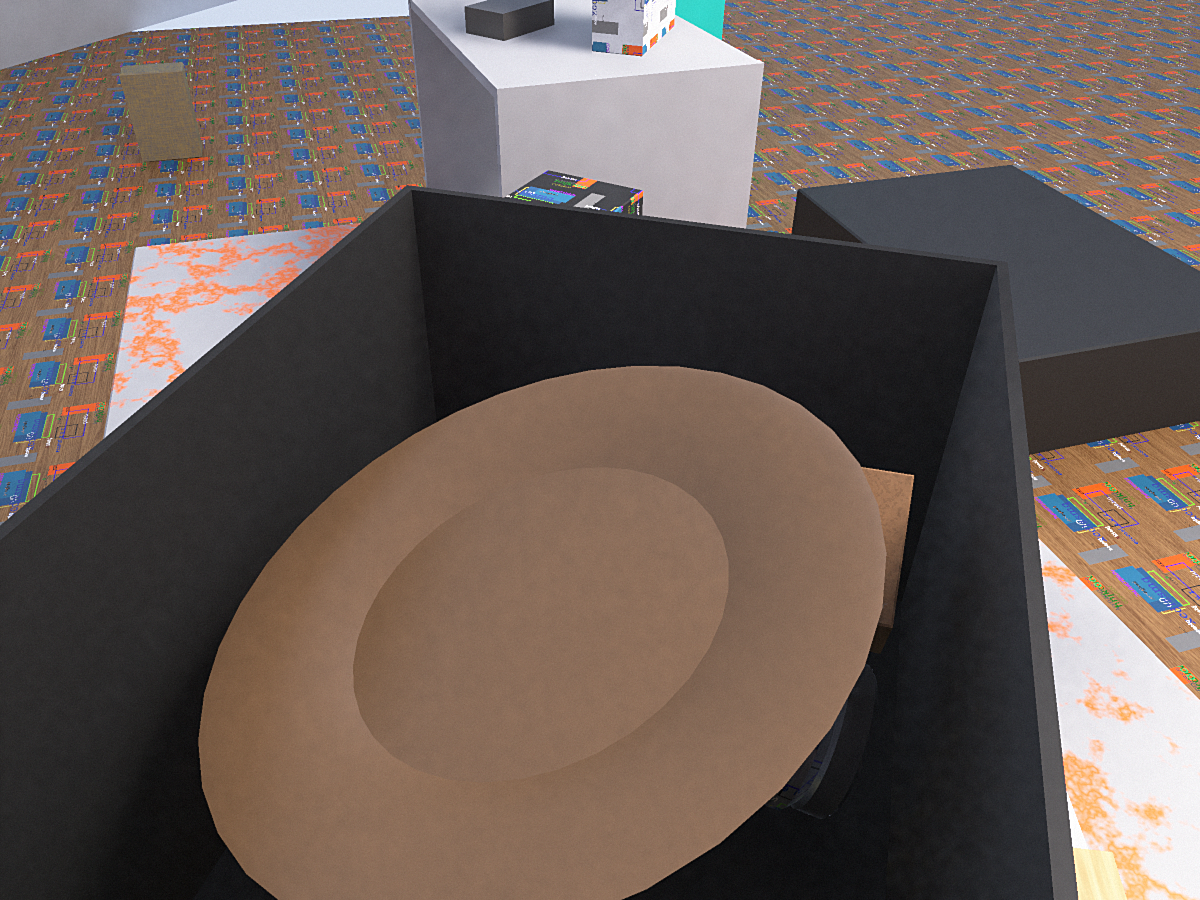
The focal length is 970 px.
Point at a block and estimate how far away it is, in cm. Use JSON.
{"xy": [508, 18], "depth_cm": 73.0}
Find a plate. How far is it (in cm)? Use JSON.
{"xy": [545, 645], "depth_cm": 31.9}
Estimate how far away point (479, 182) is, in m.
0.96
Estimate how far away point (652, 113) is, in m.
0.69
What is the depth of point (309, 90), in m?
3.52
